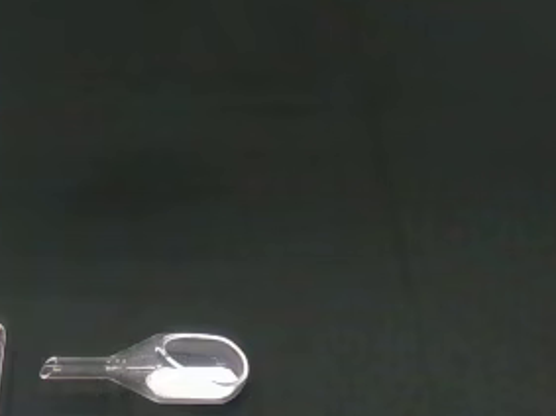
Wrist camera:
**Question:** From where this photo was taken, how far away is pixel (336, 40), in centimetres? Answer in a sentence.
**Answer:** Measured from the camera, pixel (336, 40) is 85.5 cm away.

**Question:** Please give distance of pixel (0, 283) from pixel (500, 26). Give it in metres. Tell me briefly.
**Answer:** Straight-line distance, pixel (0, 283) to pixel (500, 26): 0.420 m.

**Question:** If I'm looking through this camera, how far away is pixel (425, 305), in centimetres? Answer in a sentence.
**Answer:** From the lens, pixel (425, 305) is about 67.6 cm away.

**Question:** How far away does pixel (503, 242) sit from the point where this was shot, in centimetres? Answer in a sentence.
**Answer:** In camera coordinates, pixel (503, 242) has a depth of 71.6 cm.

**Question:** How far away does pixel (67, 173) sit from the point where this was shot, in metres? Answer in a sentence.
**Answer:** Along the camera's viewing axis, pixel (67, 173) is 0.734 m out.

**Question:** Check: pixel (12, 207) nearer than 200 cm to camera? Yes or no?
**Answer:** yes

